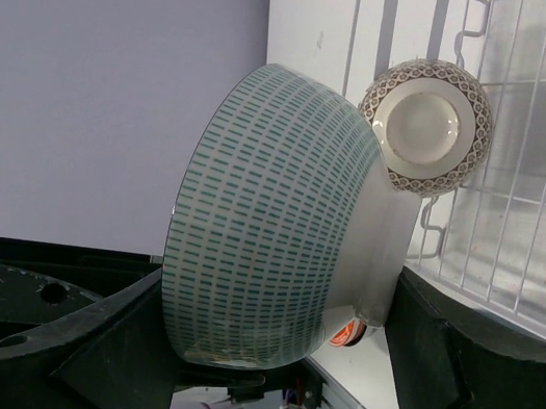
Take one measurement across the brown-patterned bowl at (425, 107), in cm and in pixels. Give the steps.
Physical size ≈ 10.4 cm
Opposite edges: (405, 63), (459, 183)
Size in the image = √((459 - 405)² + (183 - 63)²) = 132 px
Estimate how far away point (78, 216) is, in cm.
82.3
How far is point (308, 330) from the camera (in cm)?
11.9
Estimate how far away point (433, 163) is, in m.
0.298
